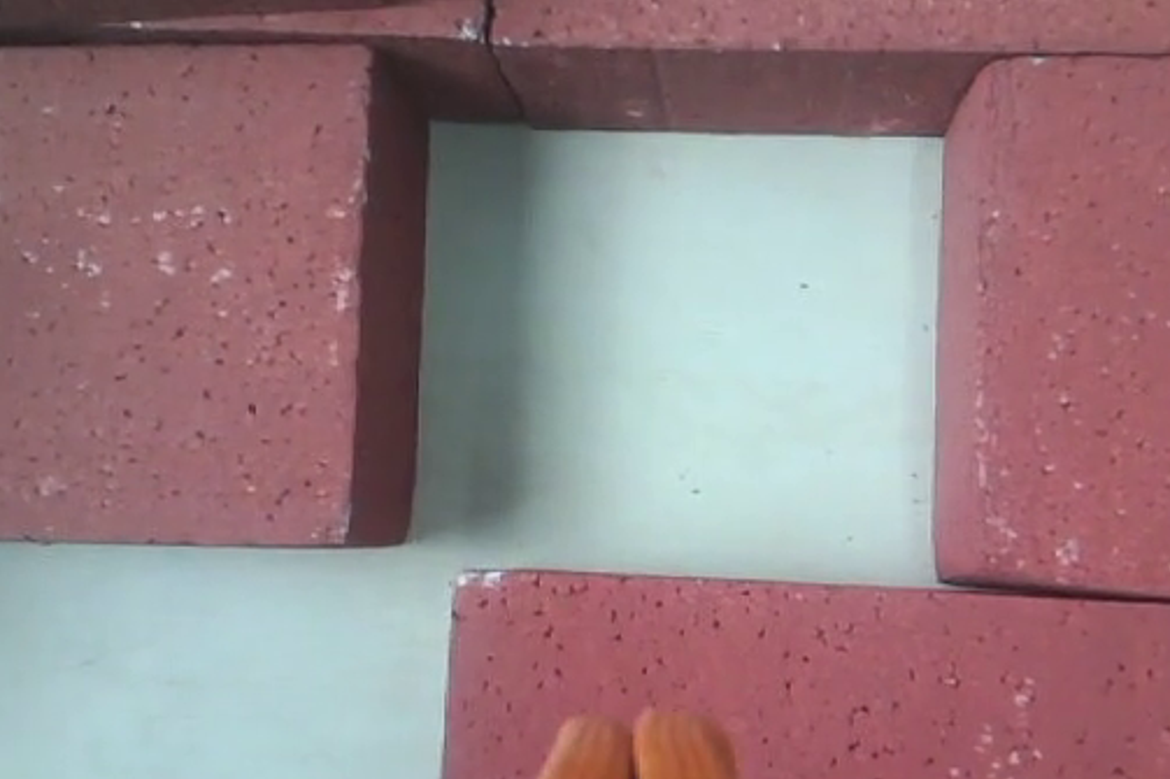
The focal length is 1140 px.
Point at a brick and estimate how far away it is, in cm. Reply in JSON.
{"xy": [152, 231], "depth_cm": 27.1}
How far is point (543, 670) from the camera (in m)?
0.255
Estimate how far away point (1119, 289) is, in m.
0.250
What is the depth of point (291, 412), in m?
0.265
